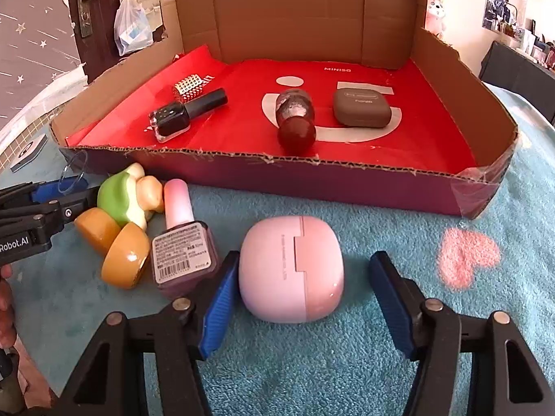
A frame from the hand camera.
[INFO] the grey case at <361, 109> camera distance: 18.8 centimeters
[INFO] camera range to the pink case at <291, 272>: 9.2 centimeters
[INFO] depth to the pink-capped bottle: 10.8 centimeters
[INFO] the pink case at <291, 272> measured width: 4.2 centimeters
